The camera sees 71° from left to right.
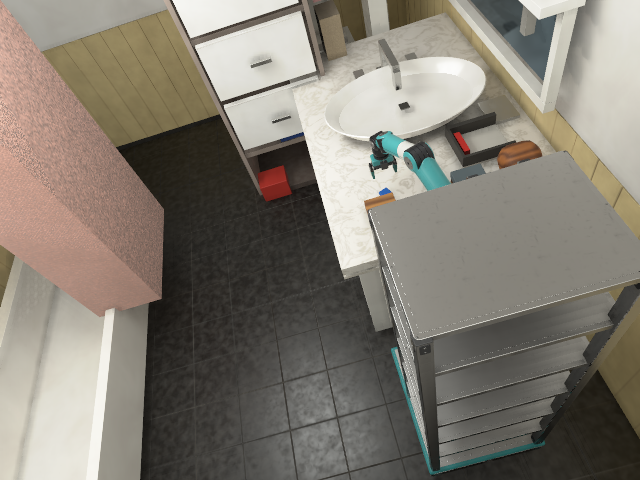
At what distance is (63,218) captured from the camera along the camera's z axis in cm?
206.9

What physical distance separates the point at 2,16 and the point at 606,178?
8.667 ft

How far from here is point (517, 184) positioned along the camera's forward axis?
1.122 metres

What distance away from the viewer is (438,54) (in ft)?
9.027

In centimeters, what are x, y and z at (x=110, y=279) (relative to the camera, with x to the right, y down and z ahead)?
(-114.5, 21.6, 247.1)

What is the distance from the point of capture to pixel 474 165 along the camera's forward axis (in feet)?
6.709

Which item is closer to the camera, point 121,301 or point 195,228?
point 121,301

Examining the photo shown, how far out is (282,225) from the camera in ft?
11.249

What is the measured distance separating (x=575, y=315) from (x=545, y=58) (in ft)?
3.837

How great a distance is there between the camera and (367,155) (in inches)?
93.79

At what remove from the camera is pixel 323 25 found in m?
2.778

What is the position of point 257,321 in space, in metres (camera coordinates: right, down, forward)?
(-0.413, 0.539, 2.990)

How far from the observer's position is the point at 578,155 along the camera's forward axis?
6.413 ft

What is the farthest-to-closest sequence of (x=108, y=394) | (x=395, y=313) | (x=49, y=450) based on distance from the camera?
1. (x=49, y=450)
2. (x=108, y=394)
3. (x=395, y=313)

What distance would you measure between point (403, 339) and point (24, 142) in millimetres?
1710

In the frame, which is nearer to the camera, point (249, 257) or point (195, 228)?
point (249, 257)

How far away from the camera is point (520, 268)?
38.96 inches

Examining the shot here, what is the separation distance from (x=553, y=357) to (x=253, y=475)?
1.782 meters

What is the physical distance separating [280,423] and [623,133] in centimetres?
215.9

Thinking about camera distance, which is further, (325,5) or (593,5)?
(325,5)

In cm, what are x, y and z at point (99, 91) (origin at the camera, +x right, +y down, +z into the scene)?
(-193.3, -130.2, 396.1)

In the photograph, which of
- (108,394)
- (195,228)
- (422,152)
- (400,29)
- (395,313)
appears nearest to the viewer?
(395,313)

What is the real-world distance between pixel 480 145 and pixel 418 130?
314 mm
